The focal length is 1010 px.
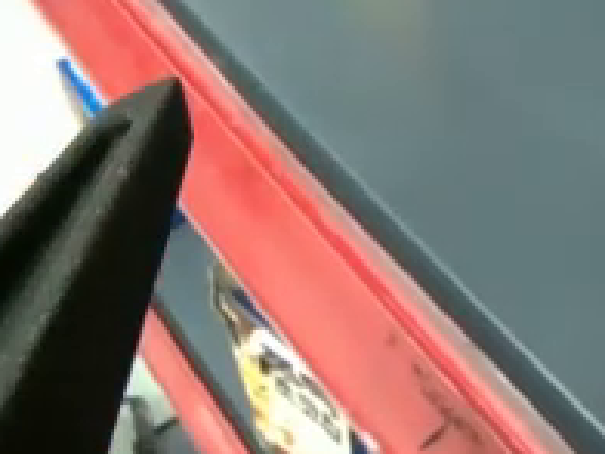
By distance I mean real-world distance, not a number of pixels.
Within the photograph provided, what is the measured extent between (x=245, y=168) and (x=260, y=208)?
1.3 cm

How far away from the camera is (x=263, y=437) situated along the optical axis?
0.66 m

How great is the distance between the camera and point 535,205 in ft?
0.90

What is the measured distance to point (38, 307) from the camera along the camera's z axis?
9.4cm

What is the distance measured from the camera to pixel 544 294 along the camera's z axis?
0.25m

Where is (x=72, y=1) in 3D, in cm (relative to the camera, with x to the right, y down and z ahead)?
(-8.5, -8.7, 41.0)

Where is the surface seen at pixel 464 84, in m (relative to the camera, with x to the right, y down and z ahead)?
(0.050, -0.043, 0.307)

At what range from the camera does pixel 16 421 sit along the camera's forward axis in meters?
0.09

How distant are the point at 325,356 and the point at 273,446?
37.6 cm

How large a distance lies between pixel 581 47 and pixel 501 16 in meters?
0.03

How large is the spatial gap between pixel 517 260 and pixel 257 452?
17.31 inches

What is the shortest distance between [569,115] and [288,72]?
8.9cm

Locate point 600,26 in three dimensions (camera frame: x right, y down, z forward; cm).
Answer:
(9.6, -6.4, 31.4)

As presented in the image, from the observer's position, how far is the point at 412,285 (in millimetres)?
263

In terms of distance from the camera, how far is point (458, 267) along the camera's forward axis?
262mm

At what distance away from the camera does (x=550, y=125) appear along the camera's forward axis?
290 mm

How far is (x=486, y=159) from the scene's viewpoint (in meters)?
0.29
